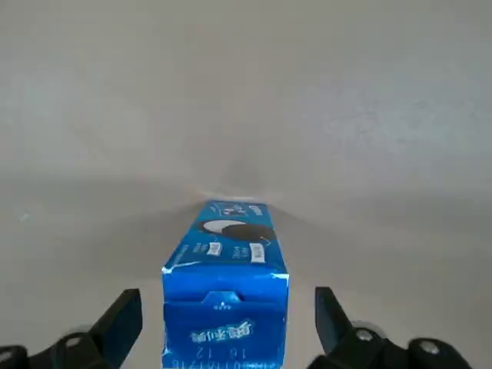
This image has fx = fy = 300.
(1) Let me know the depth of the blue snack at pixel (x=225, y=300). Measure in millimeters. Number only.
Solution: 142
